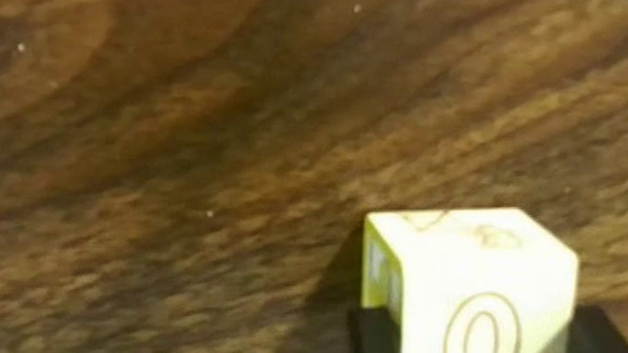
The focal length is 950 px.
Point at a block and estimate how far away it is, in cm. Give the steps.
Pixel: (468, 269)
Edge pixels: (392, 313), (573, 308)
Size in the image = √((573 − 392)² + (313 − 308)²) = 181 px
Physical size ≈ 3.1 cm
Distance from the camera = focal length × physical size ÷ size in the image = 950 × 3.1 ÷ 181 = 16.3 cm
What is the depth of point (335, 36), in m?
0.167
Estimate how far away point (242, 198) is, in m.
0.176
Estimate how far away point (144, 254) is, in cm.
17.6
